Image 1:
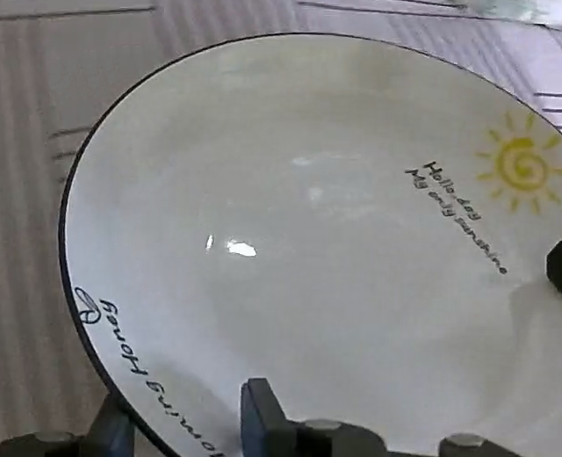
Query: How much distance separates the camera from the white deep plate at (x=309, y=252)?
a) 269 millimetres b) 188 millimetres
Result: b) 188 millimetres
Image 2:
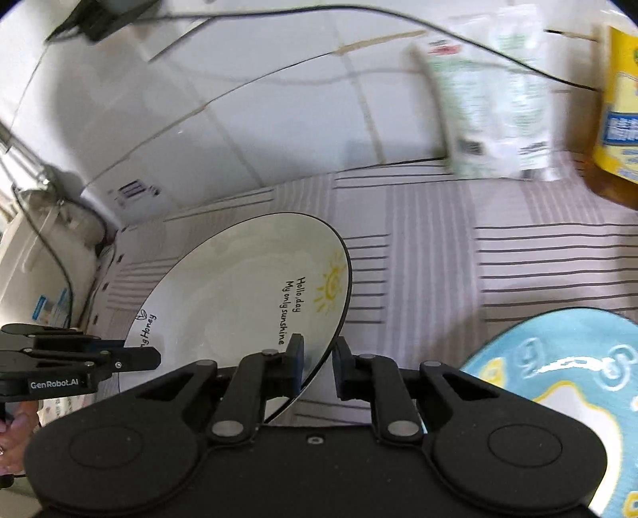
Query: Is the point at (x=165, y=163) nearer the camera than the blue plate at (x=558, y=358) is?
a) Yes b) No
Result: b) No
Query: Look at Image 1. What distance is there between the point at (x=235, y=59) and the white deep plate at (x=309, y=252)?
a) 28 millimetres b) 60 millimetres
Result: b) 60 millimetres
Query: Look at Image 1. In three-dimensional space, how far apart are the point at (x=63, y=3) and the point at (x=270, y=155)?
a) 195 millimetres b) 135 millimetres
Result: b) 135 millimetres
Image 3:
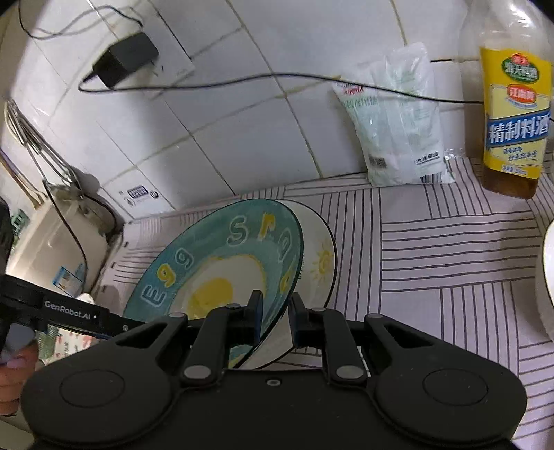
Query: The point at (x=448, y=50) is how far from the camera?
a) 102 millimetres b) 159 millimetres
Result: b) 159 millimetres
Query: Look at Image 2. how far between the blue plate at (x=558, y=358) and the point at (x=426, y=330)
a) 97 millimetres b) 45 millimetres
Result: a) 97 millimetres
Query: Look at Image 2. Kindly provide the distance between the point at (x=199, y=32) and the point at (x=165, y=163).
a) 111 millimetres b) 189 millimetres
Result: b) 189 millimetres
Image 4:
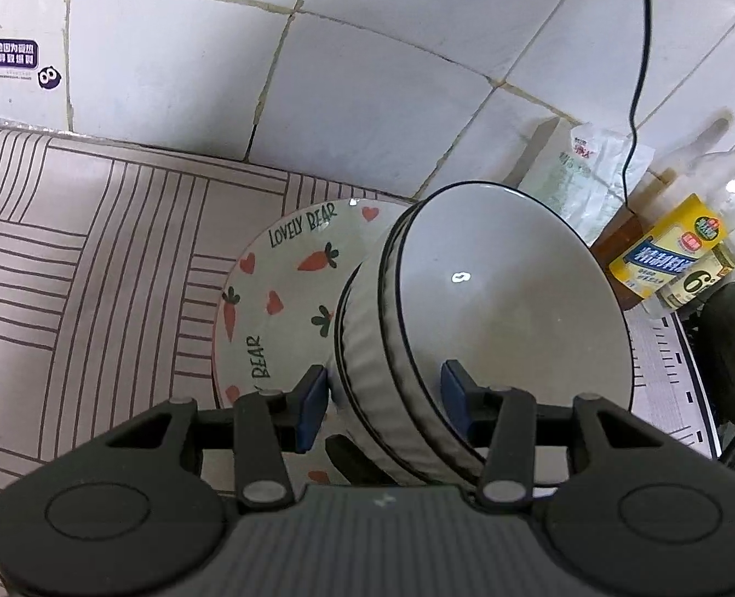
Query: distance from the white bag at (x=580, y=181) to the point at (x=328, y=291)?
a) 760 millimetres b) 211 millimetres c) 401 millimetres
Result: b) 211 millimetres
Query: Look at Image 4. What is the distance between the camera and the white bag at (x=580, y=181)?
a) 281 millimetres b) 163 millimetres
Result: a) 281 millimetres
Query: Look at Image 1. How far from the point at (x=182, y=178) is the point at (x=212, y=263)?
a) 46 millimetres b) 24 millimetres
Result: b) 24 millimetres
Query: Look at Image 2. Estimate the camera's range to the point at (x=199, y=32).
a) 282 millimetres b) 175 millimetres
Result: b) 175 millimetres
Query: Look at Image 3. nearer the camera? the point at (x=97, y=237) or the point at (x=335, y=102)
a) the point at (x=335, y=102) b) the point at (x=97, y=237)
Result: a) the point at (x=335, y=102)
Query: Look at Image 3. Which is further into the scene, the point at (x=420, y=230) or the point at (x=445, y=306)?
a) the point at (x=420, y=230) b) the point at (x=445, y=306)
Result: a) the point at (x=420, y=230)
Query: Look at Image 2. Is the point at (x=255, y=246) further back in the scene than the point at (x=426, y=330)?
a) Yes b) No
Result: a) Yes
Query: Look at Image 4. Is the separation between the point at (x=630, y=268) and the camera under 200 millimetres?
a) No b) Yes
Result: a) No
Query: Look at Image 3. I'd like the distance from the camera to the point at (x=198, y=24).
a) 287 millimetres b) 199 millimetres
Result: b) 199 millimetres
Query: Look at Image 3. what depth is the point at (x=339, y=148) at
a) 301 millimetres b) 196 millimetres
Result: a) 301 millimetres
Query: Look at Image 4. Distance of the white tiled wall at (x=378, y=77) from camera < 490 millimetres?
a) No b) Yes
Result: b) Yes
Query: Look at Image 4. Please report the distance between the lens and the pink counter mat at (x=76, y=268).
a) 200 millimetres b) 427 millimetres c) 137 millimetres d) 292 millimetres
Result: a) 200 millimetres
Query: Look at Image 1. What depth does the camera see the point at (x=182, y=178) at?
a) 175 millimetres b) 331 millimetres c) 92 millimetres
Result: a) 175 millimetres
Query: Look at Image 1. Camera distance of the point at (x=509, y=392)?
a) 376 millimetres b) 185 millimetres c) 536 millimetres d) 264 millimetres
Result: b) 185 millimetres
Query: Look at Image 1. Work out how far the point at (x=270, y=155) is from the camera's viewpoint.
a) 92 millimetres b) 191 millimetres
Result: b) 191 millimetres
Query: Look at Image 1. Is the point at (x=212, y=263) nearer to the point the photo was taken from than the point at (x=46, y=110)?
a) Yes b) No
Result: a) Yes
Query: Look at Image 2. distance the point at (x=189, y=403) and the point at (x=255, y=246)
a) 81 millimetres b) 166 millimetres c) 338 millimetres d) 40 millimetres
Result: b) 166 millimetres
